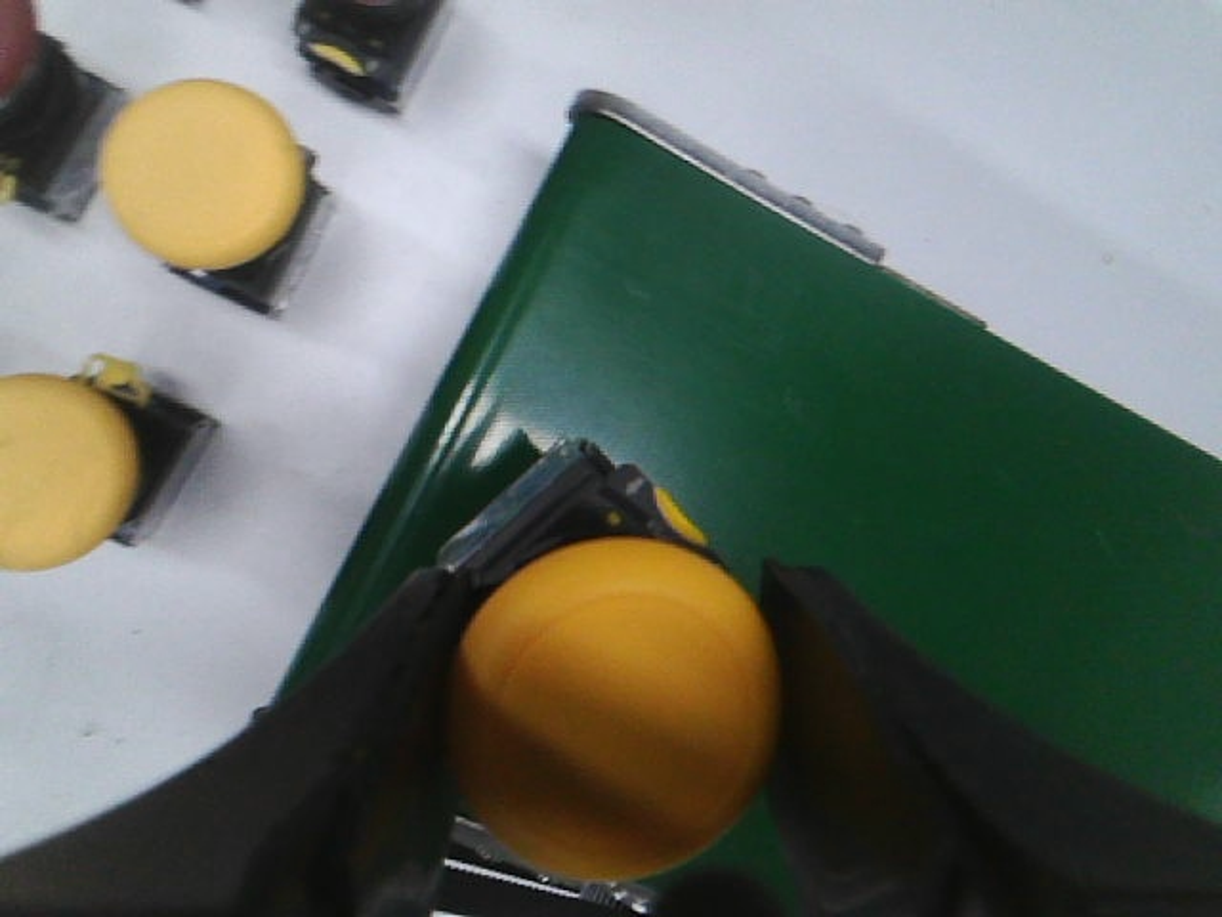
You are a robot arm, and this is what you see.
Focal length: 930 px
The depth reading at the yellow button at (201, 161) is 0.188 meters.
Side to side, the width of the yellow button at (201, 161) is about 0.037 meters.
